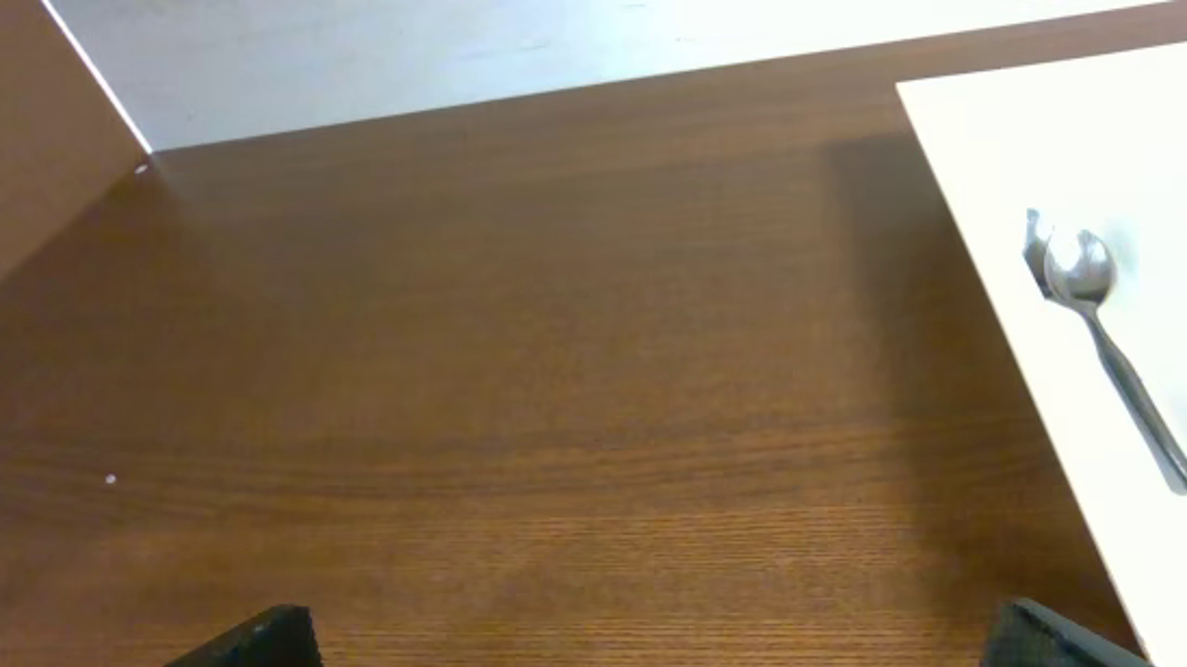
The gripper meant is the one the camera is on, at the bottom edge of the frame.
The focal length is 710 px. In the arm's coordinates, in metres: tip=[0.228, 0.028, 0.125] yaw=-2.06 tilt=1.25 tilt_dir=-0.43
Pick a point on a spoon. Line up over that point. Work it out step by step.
Spoon: pixel (1110, 358)
Where the gripper would land: below the picture
Error right in the picture ≈ 0.167 m
Error up in the picture ≈ 0.168 m
Picture right, in the arm's axes = (cos(yaw), sin(yaw)) = (cos(-2.06), sin(-2.06)) = (-0.470, -0.883)
Picture up, in the arm's axes = (-sin(yaw), cos(yaw)) = (0.883, -0.470)
Move = error right * picture right + error up * picture up = 0.167 * (-0.470, -0.883) + 0.168 * (0.883, -0.470) = (0.070, -0.226) m
New position = tip + move = (0.228, 0.028) + (0.070, -0.226) = (0.298, -0.198) m
Distance to move = sqrt(0.070^2 + (-0.226)^2) = 0.237 m
Lined up to begin with (within 0.02 m)? 0.237 >= 0.02, so no
